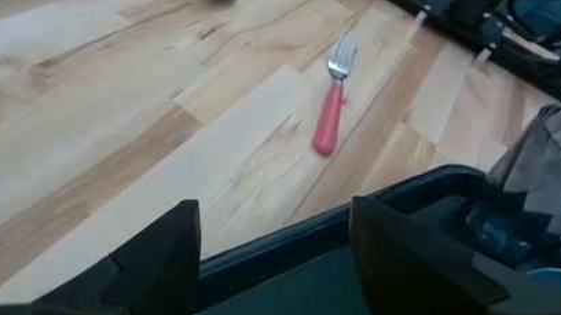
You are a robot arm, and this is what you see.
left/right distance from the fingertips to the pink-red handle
Right 8.0 cm.
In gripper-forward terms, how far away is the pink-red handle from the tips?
31.0 cm.
